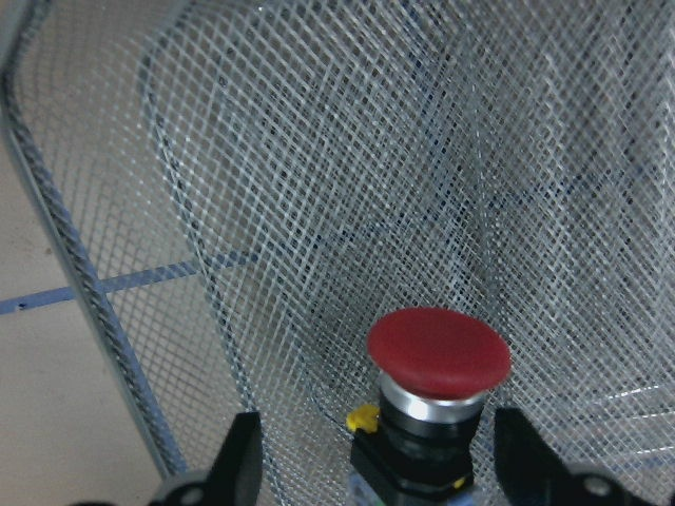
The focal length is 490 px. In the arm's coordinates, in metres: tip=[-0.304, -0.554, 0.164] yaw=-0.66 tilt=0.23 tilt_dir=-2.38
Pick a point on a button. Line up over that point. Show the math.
Button: at (439, 357)
Going straight down, the gripper lands at: (371, 361)
Error right in the image ~ 0.026 m
Error up in the image ~ 0.005 m
Image right, in the arm's axes = (cos(yaw), sin(yaw)) = (cos(-0.66), sin(-0.66)) = (0.790, -0.613)
Image up, in the arm's axes = (-sin(yaw), cos(yaw)) = (0.613, 0.790)
Move = error right * image right + error up * image up = 0.026 * (0.790, -0.613) + 0.005 * (0.613, 0.790) = (0.024, -0.012) m
Goal = tip + move = (-0.304, -0.554) + (0.024, -0.012) = (-0.280, -0.566) m
Distance to move = sqrt(0.024**2 + (-0.012)**2) = 0.027 m
Lined up already (within 0.02 m)? 0.027 >= 0.02, so no
